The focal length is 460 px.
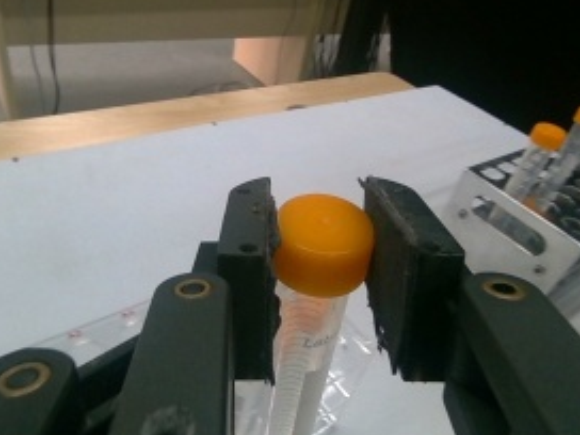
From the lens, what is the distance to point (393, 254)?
0.09 m

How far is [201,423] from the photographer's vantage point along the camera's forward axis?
48 millimetres

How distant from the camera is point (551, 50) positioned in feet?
3.76

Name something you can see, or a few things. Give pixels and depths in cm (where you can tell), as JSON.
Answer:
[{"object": "clear rack", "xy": [331, 380]}, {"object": "tube", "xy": [320, 276], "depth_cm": 9.7}]

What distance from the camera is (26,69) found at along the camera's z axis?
4.786 feet

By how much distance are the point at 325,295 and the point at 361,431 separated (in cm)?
19.9

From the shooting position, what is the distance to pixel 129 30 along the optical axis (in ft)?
4.99

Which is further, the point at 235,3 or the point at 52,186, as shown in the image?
the point at 235,3

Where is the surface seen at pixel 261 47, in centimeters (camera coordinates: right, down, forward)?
(-13.9, -80.7, 218.7)

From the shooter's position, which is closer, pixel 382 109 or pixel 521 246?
pixel 521 246

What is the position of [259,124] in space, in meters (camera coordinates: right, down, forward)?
(-0.035, -0.105, 0.521)

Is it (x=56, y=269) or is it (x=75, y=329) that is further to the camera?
(x=56, y=269)

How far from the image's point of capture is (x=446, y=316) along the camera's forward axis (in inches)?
3.23

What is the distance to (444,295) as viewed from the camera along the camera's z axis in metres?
0.08

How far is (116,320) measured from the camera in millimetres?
285

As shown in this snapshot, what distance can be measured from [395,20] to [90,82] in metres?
1.28

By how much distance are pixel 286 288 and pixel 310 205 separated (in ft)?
0.07

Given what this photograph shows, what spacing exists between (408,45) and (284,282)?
1.62 meters
